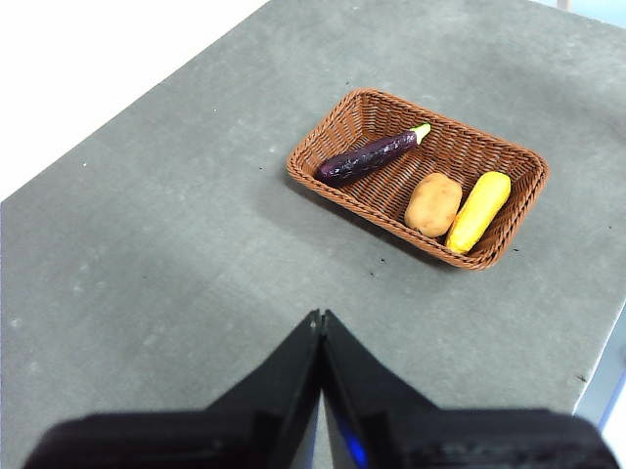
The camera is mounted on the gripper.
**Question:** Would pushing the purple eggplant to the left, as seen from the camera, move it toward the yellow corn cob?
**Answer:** No.

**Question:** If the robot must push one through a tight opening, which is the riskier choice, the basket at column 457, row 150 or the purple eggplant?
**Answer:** The basket.

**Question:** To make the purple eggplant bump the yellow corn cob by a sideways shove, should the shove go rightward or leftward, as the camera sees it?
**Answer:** Rightward.

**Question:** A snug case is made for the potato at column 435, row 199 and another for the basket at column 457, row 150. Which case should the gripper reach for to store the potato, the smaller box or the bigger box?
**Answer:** The smaller box.

